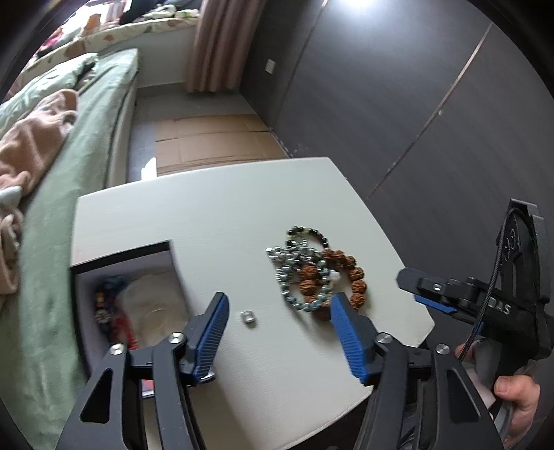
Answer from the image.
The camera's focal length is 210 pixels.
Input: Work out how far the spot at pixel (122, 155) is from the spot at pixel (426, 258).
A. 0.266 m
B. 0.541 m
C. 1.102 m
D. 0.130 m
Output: C. 1.102 m
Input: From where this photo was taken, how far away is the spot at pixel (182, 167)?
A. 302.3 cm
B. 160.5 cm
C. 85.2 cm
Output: C. 85.2 cm
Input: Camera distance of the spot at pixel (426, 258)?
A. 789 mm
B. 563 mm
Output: B. 563 mm
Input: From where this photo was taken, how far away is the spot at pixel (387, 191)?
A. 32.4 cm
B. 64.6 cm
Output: B. 64.6 cm
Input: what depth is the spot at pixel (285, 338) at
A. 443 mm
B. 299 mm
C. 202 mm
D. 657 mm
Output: C. 202 mm
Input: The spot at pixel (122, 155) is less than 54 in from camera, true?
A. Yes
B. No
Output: A. Yes
